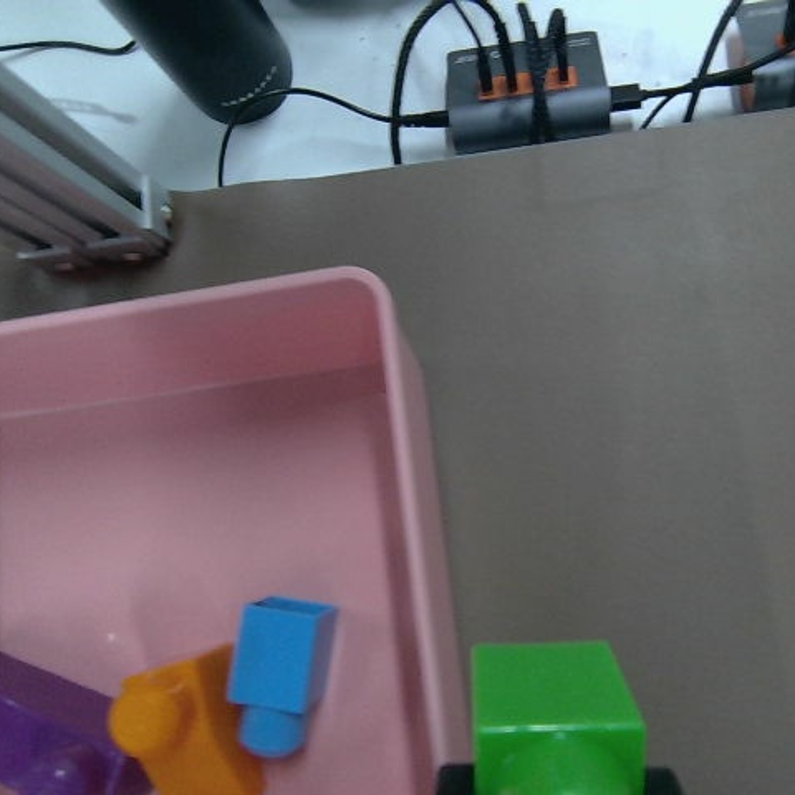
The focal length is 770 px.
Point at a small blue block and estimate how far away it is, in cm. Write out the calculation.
Location: (280, 666)
Opposite edges: (232, 670), (325, 685)
Span in pixels = sqrt((325 - 232)**2 + (685 - 670)**2) = 94 px
Actual span ~ 4.0 cm
Distance = focal length * actual span / span in pixels = 770 * 4.0 / 94 = 32.8 cm
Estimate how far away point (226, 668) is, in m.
0.327
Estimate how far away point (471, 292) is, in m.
0.355
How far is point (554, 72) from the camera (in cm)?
44.9
